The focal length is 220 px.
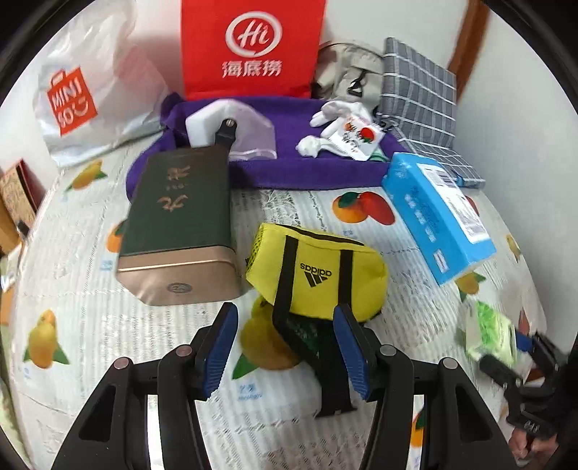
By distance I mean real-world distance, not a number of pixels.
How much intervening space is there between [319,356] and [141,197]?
17.3 centimetres

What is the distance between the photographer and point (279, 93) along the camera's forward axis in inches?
12.56

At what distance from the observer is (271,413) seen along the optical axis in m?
0.12

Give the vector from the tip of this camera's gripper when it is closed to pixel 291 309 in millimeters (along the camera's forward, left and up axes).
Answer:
(17, -5, -5)

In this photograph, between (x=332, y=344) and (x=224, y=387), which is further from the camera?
(x=332, y=344)

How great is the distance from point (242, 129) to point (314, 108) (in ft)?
0.55

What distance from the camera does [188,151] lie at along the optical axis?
165 mm

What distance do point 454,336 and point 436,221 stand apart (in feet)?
0.40

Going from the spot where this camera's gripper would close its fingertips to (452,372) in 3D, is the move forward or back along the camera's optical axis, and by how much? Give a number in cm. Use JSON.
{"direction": "back", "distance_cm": 7.6}

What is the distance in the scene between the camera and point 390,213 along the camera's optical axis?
24.7 cm

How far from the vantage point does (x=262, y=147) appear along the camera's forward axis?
10.40 inches

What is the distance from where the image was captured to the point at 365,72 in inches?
11.88

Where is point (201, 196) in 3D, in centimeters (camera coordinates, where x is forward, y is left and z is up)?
(13.8, 5.6, 3.6)

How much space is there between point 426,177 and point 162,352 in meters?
0.31

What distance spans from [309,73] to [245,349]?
16.45 inches

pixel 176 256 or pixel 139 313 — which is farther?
pixel 139 313

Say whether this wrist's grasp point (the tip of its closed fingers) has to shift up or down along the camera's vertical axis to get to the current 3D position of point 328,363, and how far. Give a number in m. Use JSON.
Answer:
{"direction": "down", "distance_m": 0.047}

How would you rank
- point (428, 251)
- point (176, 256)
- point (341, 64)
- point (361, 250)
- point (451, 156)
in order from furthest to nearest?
point (451, 156)
point (341, 64)
point (428, 251)
point (361, 250)
point (176, 256)

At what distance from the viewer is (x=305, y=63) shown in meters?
0.28

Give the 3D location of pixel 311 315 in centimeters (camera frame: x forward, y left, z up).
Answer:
(14.8, -1.9, -4.4)

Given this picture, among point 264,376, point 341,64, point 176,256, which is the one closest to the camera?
point 176,256

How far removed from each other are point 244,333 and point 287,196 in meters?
0.15

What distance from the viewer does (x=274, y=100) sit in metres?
0.32

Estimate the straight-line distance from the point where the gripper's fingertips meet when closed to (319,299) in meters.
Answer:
0.04

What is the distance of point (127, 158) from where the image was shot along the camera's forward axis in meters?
0.24

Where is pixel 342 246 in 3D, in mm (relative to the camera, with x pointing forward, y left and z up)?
(177, -47, 4)

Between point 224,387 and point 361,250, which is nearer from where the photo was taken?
point 224,387
